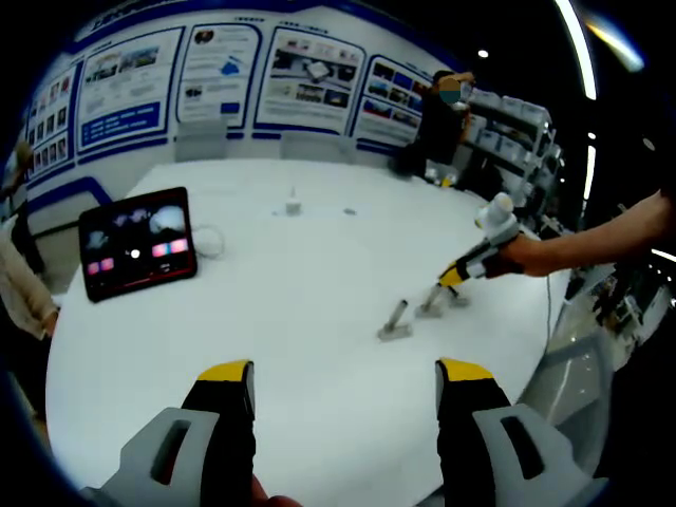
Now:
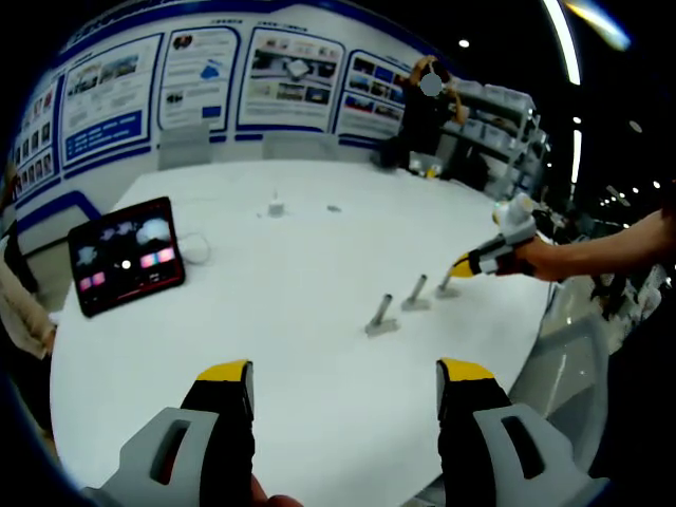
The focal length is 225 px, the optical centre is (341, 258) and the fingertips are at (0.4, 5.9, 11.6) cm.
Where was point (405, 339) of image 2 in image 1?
[417, 346]
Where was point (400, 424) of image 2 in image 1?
[405, 428]
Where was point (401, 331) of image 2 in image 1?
[414, 337]
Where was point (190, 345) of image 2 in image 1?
[197, 339]
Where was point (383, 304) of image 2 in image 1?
[398, 310]
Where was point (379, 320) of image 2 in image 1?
[393, 326]
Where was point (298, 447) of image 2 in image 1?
[300, 447]
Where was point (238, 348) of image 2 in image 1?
[244, 345]
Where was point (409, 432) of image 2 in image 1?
[413, 436]
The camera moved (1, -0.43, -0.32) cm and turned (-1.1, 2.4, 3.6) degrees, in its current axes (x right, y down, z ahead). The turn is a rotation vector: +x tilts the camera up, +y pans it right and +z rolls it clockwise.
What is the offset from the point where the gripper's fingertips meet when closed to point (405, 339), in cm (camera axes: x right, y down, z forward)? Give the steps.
Same point in image 1: (417, 346)
Lens distortion: small
Corrected for the turn = (417, 346) rotated by (1.1, -2.4, -3.6) degrees = (411, 335)
Shift in x = 411 - 405 = 6 px, too small to triangulate
Estimated depth ~ 30.6 cm
Right of the camera ~ 9.4 cm
Down from the camera ~ 12.0 cm
Offset = (right, down, depth) - fingertips = (9.4, 12.0, 30.6) - (0.4, 5.9, 11.6) = (9.0, 6.1, 19.0) cm
Between the fingers? no
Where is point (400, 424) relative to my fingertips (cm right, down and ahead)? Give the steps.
Same point in image 1: (405, 428)
Lens distortion: too large to triangulate
Estimated depth ~ 20.1 cm
Right of the camera ~ 6.9 cm
Down from the camera ~ 19.2 cm
Offset = (right, down, depth) - fingertips = (6.9, 19.2, 20.1) - (0.4, 5.9, 11.6) = (6.5, 13.3, 8.5) cm
Between the fingers? no
